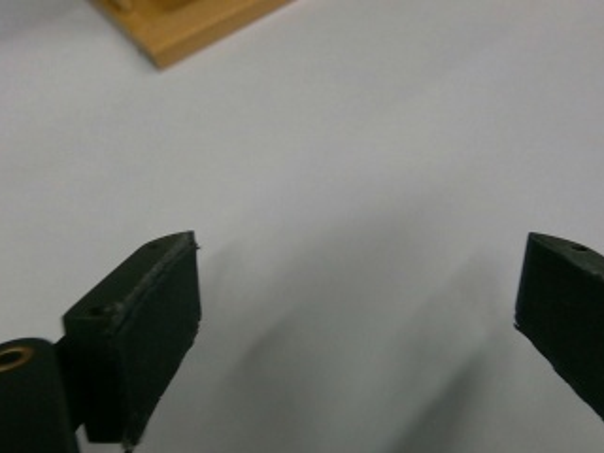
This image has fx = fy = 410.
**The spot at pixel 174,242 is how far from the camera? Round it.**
Maybe 9 cm.

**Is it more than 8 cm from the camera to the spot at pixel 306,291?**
Yes

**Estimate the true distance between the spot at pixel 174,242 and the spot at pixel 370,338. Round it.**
Just about 7 cm.

